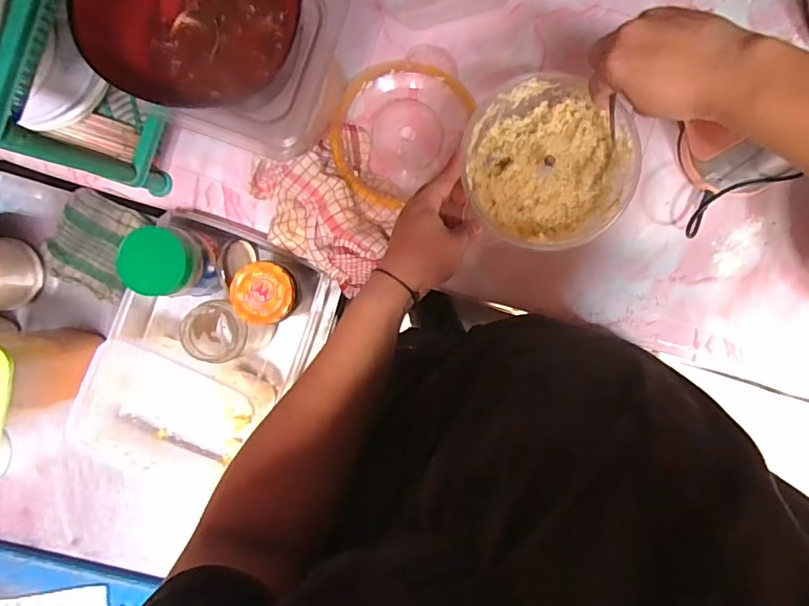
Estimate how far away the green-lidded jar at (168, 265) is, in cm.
57.3
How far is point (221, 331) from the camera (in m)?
0.55
